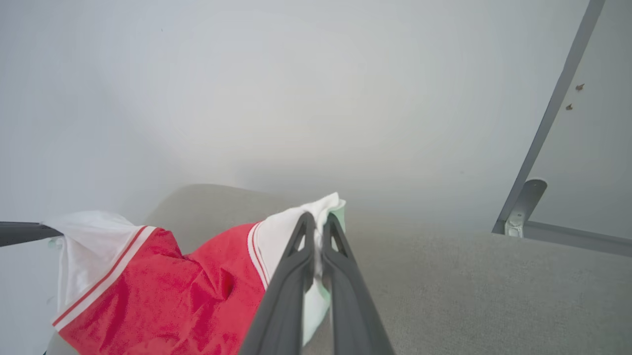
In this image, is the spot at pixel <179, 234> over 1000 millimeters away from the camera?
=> No.
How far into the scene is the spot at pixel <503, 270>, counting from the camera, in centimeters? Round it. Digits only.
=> 32
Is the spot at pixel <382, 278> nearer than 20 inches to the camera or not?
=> Yes.
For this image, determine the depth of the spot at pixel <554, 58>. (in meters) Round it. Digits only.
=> 0.31
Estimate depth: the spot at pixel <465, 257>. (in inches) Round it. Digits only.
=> 14
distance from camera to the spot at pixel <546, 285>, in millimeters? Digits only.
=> 300
